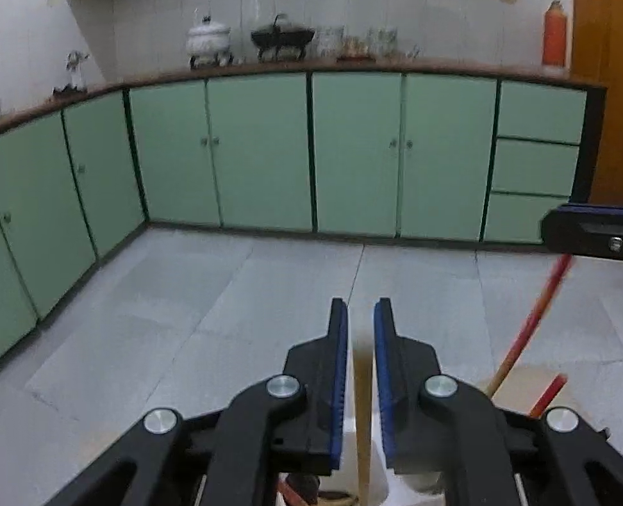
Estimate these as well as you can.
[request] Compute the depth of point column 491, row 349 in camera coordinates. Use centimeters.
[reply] Around 112cm
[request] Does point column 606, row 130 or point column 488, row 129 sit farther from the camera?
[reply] Point column 606, row 130
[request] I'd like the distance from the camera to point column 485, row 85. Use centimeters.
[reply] Around 126cm
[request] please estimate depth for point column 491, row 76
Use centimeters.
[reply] Around 124cm
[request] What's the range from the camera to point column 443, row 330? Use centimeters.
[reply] Around 123cm
